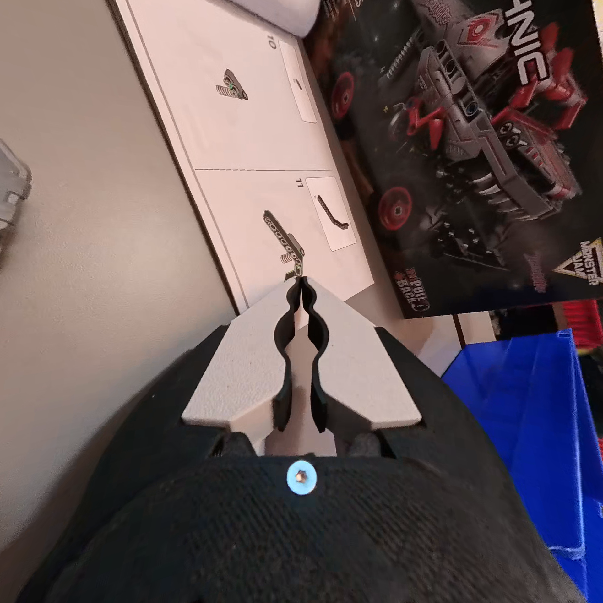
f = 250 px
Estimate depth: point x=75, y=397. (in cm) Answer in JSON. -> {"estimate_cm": 8.5}
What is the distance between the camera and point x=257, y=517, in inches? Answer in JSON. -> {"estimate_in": 1.7}
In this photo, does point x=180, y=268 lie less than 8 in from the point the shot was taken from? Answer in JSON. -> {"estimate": true}
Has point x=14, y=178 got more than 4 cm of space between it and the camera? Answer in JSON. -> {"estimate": true}
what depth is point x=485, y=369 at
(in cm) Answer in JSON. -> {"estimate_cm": 26.1}
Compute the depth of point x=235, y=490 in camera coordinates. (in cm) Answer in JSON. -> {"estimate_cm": 4.8}
